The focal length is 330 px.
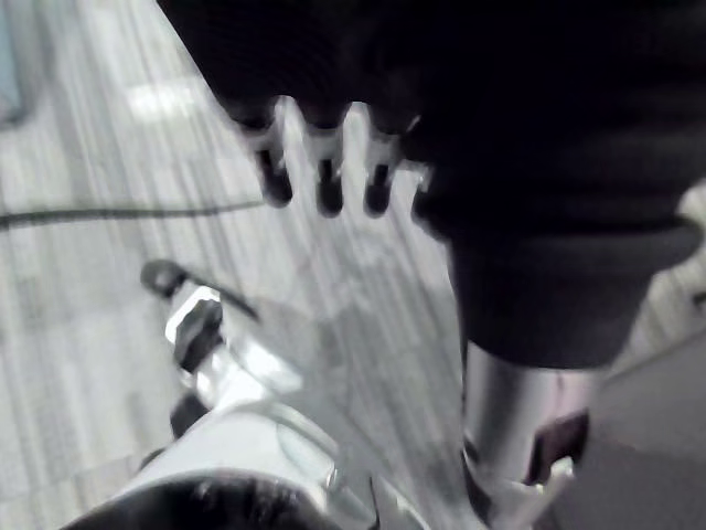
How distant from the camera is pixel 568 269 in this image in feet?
0.286

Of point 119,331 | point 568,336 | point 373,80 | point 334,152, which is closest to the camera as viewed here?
point 373,80

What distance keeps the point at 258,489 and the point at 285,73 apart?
16.5 cm

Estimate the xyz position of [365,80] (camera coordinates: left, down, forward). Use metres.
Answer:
(-0.001, -0.042, 0.070)

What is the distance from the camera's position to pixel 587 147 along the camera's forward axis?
67mm

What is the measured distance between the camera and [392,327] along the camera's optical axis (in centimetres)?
66.9

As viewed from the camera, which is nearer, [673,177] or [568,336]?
[673,177]

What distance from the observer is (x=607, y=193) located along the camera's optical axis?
8.0cm

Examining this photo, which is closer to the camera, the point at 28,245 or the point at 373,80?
the point at 373,80

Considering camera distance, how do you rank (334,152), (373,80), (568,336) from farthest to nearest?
(334,152) → (568,336) → (373,80)

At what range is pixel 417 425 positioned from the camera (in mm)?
640

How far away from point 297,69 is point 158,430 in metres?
0.665

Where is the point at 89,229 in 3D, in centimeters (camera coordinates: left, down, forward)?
(50.0, -8.6, 59.9)

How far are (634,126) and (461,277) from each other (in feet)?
0.204

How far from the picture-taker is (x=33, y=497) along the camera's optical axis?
0.507 m

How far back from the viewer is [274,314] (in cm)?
62.8

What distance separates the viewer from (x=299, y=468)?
181 mm

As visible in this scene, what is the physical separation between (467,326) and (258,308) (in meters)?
0.547

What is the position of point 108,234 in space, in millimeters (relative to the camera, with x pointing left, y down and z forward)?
(468, -76, 603)

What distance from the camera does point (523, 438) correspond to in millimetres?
150

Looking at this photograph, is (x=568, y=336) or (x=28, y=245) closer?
(x=568, y=336)

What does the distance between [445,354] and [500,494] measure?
1.690 ft
